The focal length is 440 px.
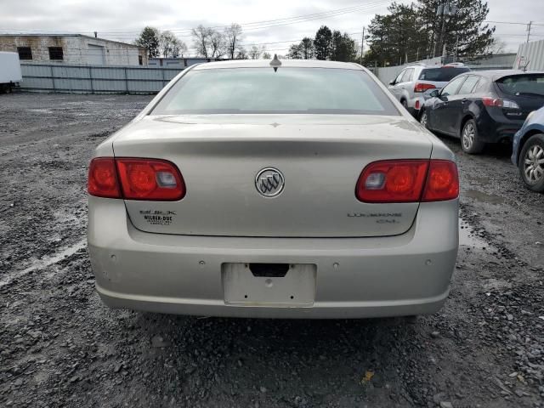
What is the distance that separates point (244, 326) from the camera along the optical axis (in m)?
2.57

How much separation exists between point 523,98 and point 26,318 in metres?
7.29

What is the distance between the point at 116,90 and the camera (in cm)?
2697

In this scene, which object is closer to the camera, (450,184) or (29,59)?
(450,184)

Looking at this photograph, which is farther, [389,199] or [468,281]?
[468,281]

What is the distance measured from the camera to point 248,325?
2.59 meters

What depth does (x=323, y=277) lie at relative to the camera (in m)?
1.86

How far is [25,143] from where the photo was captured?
899cm

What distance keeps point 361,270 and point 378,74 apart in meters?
41.9

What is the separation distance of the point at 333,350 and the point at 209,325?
75 centimetres

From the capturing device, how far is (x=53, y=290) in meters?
3.01

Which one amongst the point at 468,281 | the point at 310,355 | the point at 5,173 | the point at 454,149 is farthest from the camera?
the point at 454,149

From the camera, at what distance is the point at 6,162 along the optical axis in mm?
7102

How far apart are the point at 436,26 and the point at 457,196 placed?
192ft

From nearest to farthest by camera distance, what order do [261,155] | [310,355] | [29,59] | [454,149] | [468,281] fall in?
[261,155]
[310,355]
[468,281]
[454,149]
[29,59]

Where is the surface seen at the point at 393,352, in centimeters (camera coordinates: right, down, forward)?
(66, 80, 236)

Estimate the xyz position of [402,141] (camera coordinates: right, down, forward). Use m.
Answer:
(0.57, -0.27, 1.90)

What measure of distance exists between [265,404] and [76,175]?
536 cm

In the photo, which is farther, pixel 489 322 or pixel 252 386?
pixel 489 322

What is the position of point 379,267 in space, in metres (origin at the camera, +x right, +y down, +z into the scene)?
(0.46, 0.27, 1.86)

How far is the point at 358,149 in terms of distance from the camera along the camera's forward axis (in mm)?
1861

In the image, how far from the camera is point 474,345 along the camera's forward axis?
2.40 meters

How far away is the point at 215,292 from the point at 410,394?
1031 millimetres
